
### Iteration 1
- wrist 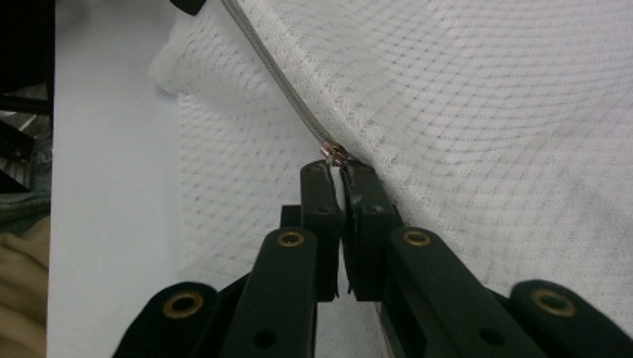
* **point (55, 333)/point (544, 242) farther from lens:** point (55, 333)
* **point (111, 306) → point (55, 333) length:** 0.028 m
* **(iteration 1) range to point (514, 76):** 0.147 m

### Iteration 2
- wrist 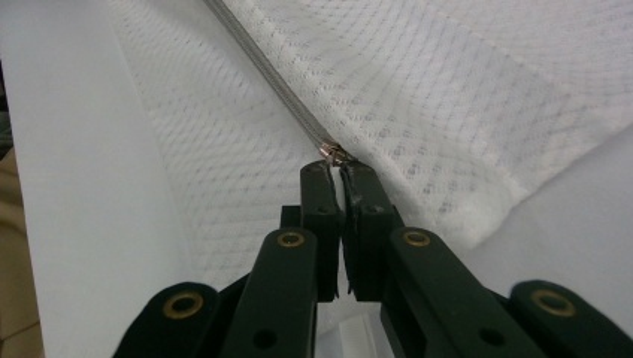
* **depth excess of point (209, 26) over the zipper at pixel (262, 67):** 0.034 m
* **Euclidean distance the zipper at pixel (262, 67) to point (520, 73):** 0.111 m
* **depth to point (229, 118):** 0.159 m
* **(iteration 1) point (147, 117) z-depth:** 0.194 m
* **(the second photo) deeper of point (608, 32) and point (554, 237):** point (608, 32)
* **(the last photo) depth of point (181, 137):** 0.165 m
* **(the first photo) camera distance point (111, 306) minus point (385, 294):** 0.068 m
